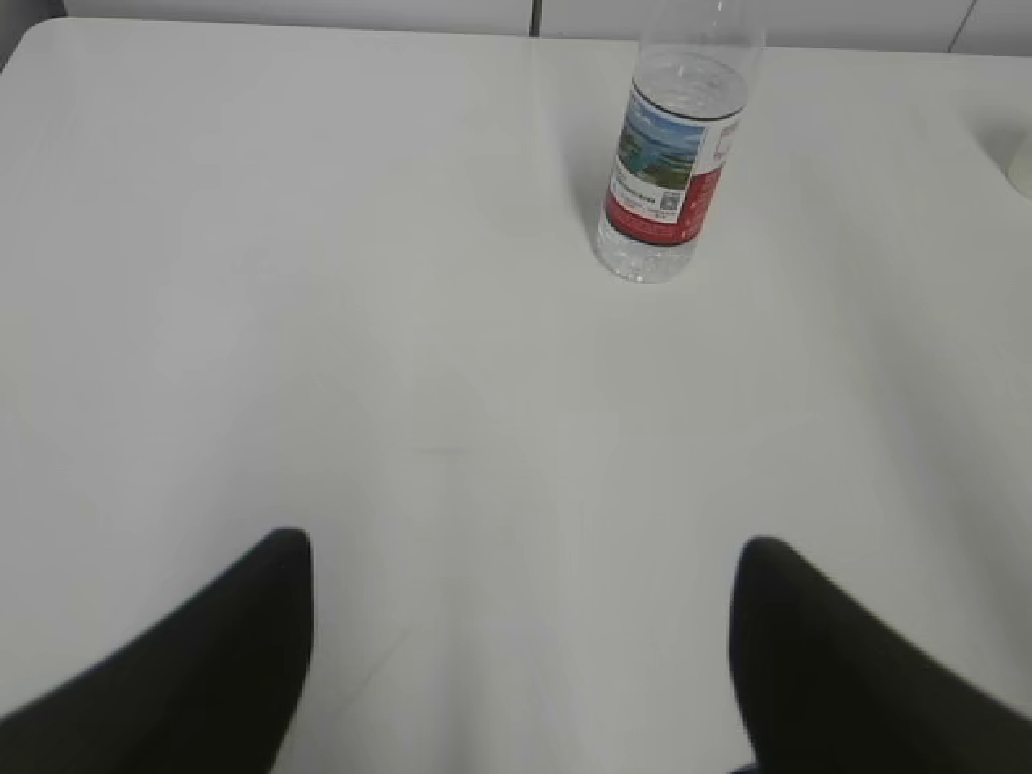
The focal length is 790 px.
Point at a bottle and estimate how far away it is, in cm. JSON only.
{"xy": [671, 153], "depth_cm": 41.6}
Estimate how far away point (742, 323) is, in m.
0.471
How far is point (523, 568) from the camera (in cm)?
35.5
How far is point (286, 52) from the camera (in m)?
0.618
